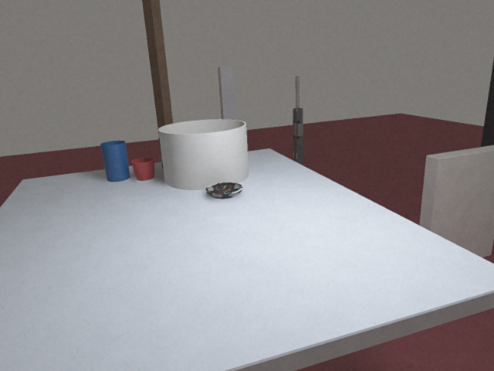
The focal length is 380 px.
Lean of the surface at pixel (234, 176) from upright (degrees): 0
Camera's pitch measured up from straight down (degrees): 72
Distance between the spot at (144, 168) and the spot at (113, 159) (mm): 92
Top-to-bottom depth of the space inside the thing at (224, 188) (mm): 12
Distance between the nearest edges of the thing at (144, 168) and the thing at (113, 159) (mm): 16
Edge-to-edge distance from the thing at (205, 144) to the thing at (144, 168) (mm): 31
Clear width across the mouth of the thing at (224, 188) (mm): 85
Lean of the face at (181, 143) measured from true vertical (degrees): 0
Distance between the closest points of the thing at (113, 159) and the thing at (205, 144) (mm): 113
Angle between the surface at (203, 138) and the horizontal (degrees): 90
